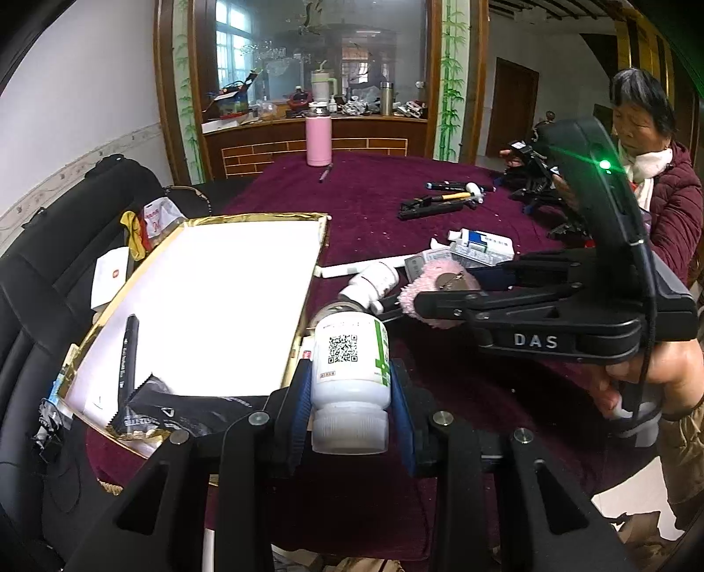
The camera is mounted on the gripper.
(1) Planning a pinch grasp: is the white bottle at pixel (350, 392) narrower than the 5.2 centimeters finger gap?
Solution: Yes.
